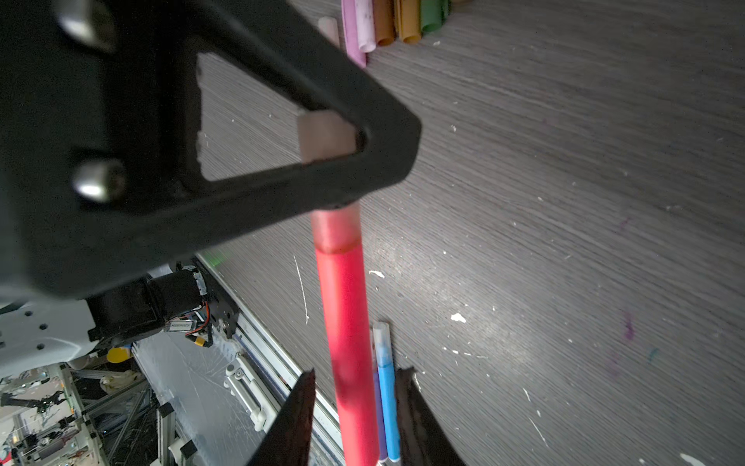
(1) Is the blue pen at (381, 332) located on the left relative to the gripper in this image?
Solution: No.
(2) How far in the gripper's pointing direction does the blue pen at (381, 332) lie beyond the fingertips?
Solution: 11.3 centimeters.
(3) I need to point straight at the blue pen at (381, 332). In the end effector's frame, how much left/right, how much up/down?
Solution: Right 2.5 centimeters, down 9.4 centimeters.
